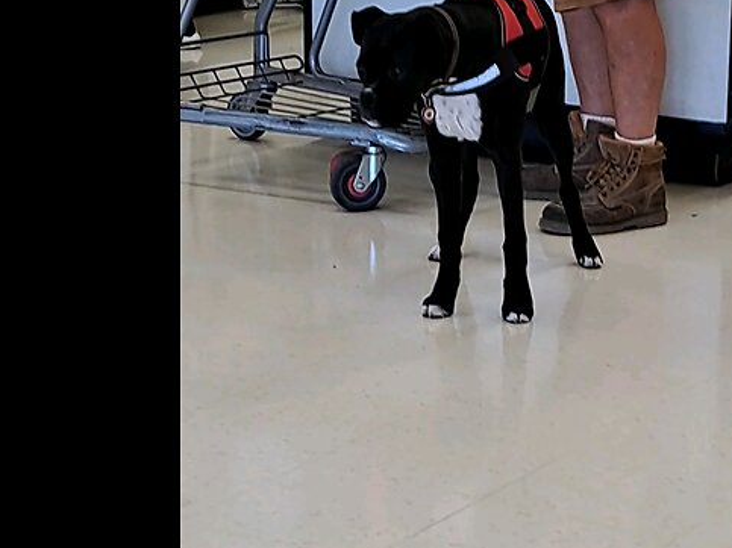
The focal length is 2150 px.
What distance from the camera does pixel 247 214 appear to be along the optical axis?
4.47 meters

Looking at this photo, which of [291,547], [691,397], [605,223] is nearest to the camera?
[291,547]

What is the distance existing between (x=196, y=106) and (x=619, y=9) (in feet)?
3.72

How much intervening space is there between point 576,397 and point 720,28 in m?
1.69

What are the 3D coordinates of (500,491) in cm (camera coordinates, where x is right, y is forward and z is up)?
(17, 276, -28)

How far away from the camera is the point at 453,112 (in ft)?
11.5

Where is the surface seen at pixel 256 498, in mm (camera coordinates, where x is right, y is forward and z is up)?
(-138, 2741, -285)

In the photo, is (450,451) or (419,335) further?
(419,335)

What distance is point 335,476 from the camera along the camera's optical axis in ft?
9.29

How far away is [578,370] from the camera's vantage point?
334 cm

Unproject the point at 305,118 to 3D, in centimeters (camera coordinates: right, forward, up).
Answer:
(-13, 463, 33)

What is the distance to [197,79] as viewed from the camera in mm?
5933

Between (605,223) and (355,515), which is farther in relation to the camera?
(605,223)

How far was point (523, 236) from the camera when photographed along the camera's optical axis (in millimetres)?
3569

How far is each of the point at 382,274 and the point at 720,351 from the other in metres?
0.77

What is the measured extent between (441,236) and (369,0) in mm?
1702

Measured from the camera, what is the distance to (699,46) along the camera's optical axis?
15.4 feet

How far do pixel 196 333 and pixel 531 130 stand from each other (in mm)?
1515

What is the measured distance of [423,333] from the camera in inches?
140

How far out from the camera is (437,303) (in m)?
3.65

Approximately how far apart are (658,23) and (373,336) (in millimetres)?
1132

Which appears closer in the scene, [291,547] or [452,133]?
[291,547]

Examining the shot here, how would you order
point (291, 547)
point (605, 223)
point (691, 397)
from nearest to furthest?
point (291, 547), point (691, 397), point (605, 223)
